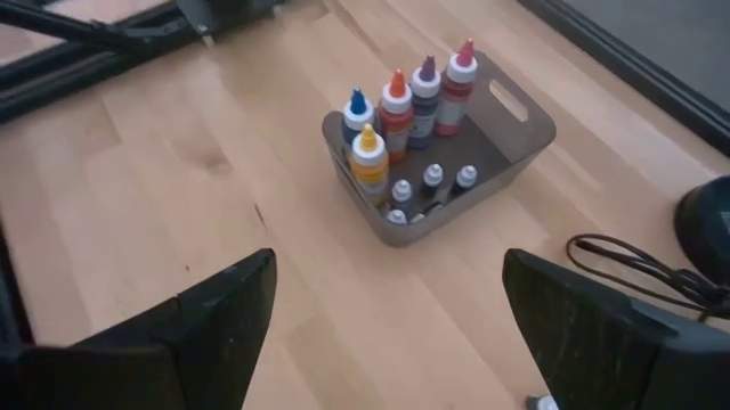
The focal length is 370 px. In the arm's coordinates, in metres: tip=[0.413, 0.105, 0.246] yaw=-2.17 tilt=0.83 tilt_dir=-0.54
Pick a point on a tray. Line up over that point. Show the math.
Tray: pixel (527, 129)
Where the gripper would land: (393, 352)
Gap right in the image ≈ 0.145 m
Gap up in the image ≈ 0.213 m
Image right, in the arm's axes = (cos(yaw), sin(yaw)) = (cos(-2.17), sin(-2.17)) = (-0.564, -0.826)
Image up, in the arm's axes = (-sin(yaw), cos(yaw)) = (0.826, -0.564)
Move = gap right * image right + gap up * image up = 0.145 * (-0.564, -0.826) + 0.213 * (0.826, -0.564) = (0.094, -0.240) m
Goal = tip + move = (0.413, 0.105) + (0.094, -0.240) = (0.507, -0.135) m
Length of the move = sqrt(0.094^2 + (-0.240)^2) = 0.258 m
Lined up before moving (within 0.02 m)? 0.258 >= 0.02, so no
